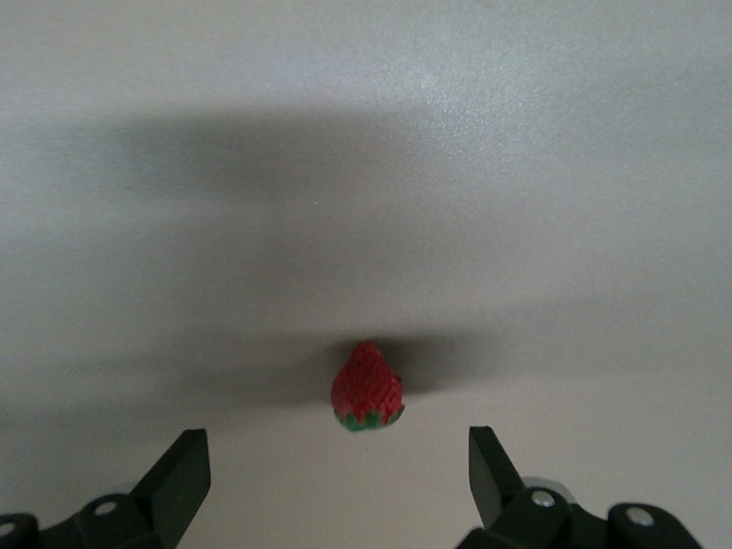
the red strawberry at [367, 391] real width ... 29 mm
